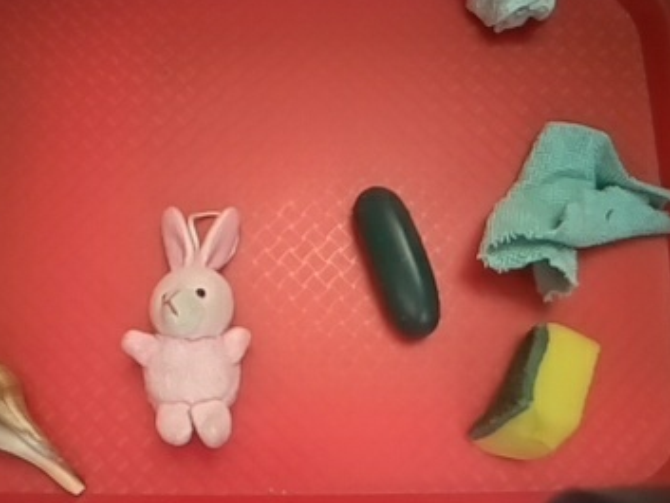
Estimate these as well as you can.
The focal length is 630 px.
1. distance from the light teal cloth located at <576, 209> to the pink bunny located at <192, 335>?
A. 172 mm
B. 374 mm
A. 172 mm
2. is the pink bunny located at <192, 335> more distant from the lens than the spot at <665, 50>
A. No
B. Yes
A. No
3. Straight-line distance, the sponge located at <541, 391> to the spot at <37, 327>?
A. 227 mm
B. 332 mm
A. 227 mm
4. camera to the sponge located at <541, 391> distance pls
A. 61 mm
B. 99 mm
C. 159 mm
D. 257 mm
D. 257 mm
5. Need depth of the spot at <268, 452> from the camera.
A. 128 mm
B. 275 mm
B. 275 mm
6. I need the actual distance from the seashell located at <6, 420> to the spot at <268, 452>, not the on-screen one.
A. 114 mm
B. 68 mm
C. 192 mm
A. 114 mm
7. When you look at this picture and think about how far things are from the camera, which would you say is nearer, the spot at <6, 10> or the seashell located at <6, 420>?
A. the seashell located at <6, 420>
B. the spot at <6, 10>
A. the seashell located at <6, 420>
